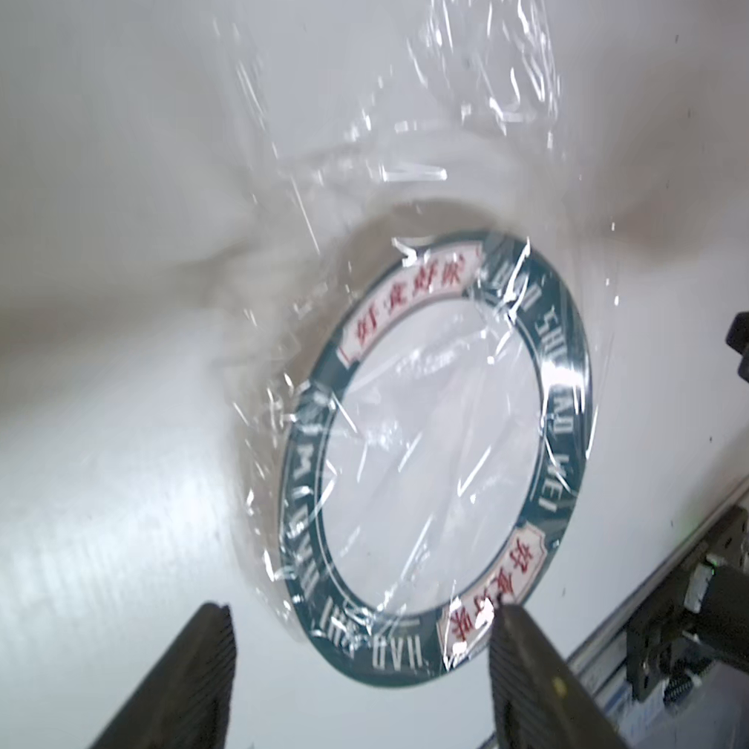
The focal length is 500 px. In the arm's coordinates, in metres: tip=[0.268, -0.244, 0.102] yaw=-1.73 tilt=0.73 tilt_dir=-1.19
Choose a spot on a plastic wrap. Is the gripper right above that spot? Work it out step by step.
Plastic wrap: at (418, 391)
Spot straight below the gripper: (206, 486)
Gap right in the picture ~ 0.088 m
Gap up in the picture ~ 0.019 m
Picture right, in the arm's axes = (cos(yaw), sin(yaw)) = (cos(-1.73), sin(-1.73)) = (-0.159, -0.987)
Picture up, in the arm's axes = (-sin(yaw), cos(yaw)) = (0.987, -0.159)
Move = gap right * picture right + gap up * picture up = 0.088 * (-0.159, -0.987) + 0.019 * (0.987, -0.159) = (0.005, -0.090) m
Goal = tip + move = (0.268, -0.244) + (0.005, -0.090) = (0.273, -0.334) m
Distance to move = sqrt(0.005**2 + (-0.090)**2) = 0.090 m
Lined up (within 0.02 m)? 0.090 >= 0.02, so no
